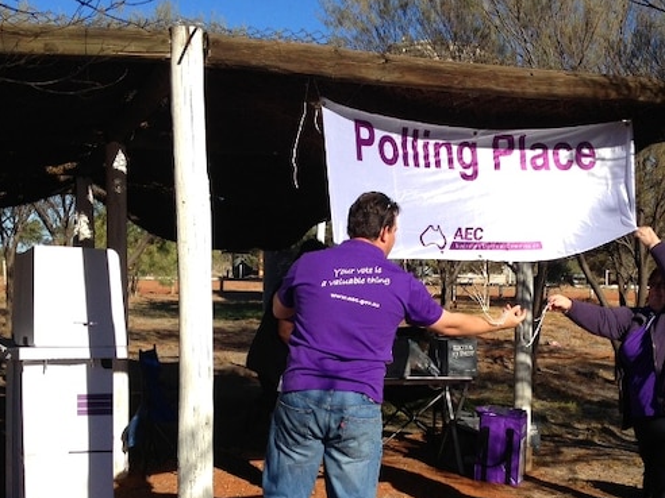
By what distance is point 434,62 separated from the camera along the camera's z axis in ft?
16.9

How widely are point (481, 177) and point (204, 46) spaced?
2.06 meters

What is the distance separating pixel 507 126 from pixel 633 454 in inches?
152

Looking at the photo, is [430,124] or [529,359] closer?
[430,124]

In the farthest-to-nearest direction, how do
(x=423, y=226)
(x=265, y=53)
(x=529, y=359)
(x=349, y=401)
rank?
(x=529, y=359), (x=423, y=226), (x=265, y=53), (x=349, y=401)

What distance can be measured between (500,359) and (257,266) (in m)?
48.1

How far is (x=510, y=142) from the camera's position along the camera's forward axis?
5957 millimetres

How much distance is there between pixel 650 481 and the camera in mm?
5309

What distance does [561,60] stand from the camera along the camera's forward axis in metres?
11.8

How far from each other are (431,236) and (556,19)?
7249mm

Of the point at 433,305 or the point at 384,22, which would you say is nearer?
the point at 433,305

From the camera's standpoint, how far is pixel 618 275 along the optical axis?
14.6 m

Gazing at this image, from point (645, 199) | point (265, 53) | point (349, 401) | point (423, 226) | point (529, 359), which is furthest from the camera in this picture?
point (645, 199)

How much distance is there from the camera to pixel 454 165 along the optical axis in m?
5.83

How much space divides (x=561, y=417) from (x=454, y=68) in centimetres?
682

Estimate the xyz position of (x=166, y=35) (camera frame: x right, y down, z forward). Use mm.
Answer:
(-790, -1020, 4606)

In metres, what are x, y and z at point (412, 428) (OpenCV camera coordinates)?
(0.85, 1.90, 9.81)

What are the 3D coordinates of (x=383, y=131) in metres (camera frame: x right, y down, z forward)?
(0.30, -0.70, 5.61)

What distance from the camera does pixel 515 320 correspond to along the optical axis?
14.0ft

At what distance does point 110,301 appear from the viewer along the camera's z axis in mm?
5438

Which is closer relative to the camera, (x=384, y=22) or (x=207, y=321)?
(x=207, y=321)

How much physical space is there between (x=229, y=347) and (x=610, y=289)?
2863 centimetres

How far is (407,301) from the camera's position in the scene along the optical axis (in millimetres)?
4041
